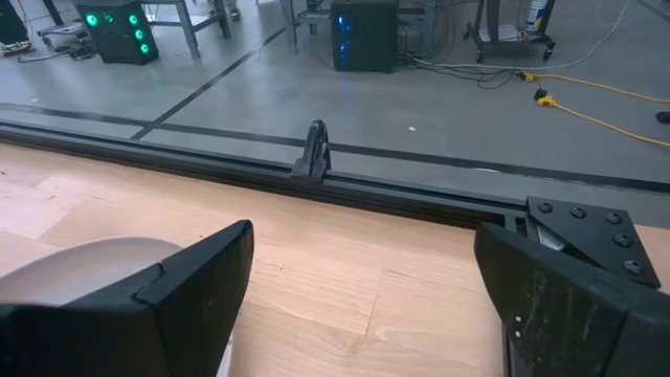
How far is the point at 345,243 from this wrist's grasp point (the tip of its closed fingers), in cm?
14.0

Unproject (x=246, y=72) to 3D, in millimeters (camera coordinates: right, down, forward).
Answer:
(-676, -899, 2625)

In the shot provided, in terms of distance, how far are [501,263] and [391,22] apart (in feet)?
8.338

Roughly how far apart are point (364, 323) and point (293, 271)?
6.0 cm

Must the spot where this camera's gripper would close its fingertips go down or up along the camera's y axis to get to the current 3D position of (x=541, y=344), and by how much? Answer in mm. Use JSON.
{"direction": "down", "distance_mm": 18}

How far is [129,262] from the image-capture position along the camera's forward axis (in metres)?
0.234

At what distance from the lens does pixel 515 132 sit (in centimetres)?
172.9

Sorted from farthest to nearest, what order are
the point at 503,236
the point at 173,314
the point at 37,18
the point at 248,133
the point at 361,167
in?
the point at 37,18 > the point at 248,133 > the point at 361,167 > the point at 503,236 > the point at 173,314

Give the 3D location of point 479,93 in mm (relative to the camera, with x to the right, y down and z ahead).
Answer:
(908, -587, 2087)

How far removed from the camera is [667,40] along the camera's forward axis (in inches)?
97.20

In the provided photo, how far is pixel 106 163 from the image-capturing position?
1.125 feet

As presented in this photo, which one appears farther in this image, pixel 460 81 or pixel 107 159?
pixel 460 81

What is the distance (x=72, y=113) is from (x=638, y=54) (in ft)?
13.084

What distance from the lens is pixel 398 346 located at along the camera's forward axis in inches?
7.43

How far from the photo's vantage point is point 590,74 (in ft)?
7.114

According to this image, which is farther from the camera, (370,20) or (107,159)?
(370,20)

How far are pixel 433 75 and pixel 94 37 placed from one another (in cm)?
303.7

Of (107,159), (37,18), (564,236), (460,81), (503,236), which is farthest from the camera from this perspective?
(37,18)

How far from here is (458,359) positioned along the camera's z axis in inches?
7.15

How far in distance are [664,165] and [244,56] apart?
2.830 meters

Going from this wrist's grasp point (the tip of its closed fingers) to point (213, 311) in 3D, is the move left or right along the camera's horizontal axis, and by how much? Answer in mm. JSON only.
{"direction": "left", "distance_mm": 39}

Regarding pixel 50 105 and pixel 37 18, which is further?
pixel 37 18

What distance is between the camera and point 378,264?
0.759ft

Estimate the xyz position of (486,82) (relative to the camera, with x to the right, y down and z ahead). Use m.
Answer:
(0.996, -0.692, 2.193)

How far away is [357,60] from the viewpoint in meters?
2.511

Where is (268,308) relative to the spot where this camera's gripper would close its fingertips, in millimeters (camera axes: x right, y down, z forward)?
(-51, 56, 101)

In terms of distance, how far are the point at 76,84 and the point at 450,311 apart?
11.420ft
